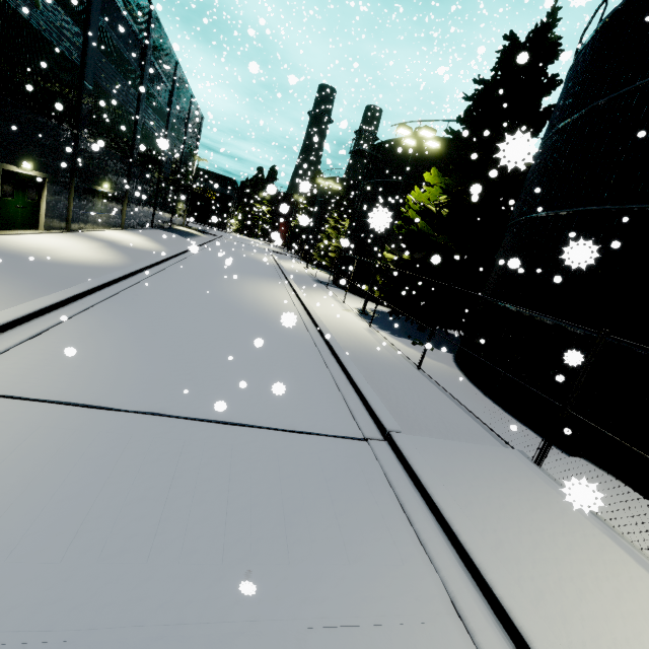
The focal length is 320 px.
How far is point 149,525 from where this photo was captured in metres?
3.44

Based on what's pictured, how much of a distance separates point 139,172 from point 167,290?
20108 mm

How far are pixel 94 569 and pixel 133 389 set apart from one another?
10.7ft

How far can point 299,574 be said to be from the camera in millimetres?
3393

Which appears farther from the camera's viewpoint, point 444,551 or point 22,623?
point 444,551

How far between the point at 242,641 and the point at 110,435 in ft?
10.2

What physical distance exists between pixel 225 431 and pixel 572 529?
221 inches

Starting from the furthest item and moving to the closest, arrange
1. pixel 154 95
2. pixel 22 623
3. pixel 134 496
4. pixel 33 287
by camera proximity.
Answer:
pixel 154 95 → pixel 33 287 → pixel 134 496 → pixel 22 623

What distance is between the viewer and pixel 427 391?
9.55 meters

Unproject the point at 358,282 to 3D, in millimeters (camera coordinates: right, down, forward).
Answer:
(2786, -3451, 26609)

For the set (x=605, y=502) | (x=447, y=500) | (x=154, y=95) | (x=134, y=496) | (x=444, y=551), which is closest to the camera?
(x=134, y=496)

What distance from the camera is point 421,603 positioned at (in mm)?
3471

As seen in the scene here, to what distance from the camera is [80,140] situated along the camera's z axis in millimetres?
16984

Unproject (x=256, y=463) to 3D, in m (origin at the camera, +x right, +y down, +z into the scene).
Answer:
(-1.01, 2.06, 4.79)

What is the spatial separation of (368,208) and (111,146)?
721 inches

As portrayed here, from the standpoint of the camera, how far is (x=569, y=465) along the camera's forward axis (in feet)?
23.2

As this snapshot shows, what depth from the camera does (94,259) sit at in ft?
48.2

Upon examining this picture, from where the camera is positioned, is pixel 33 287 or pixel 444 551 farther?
pixel 33 287

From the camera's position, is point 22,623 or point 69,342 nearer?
point 22,623

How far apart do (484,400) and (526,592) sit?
23.6 feet

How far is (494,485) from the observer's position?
18.2 feet

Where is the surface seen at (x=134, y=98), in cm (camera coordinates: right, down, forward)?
(-1329, -1577, 2269)

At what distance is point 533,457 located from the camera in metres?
6.77
